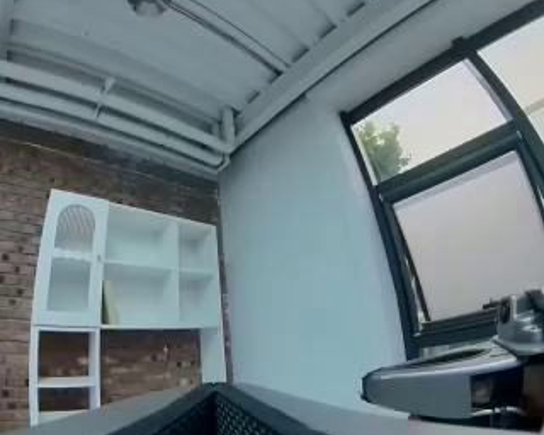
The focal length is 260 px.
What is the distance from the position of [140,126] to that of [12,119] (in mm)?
897

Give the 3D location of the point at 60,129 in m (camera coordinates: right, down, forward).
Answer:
(-1.409, -0.662, 1.377)

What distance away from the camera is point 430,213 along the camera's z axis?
1455 mm

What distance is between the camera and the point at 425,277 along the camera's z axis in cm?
139.3

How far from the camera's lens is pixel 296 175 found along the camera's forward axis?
1754mm

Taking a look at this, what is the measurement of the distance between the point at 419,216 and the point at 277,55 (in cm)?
142.6

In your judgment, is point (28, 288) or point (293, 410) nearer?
point (293, 410)

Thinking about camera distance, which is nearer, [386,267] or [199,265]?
[386,267]

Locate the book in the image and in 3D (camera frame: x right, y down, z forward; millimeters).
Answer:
(107,303), at (-773, 401, 1012)

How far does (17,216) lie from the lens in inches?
39.96

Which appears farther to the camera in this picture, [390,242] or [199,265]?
[199,265]

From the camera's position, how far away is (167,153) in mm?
1826

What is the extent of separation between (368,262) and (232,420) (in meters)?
1.342

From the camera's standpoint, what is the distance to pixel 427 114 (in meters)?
1.562

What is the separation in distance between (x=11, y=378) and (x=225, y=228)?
5.839 ft

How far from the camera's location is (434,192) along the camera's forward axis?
1.465m

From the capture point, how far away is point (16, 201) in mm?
1033

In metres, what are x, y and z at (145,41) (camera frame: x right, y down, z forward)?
(-0.760, -1.182, 1.403)
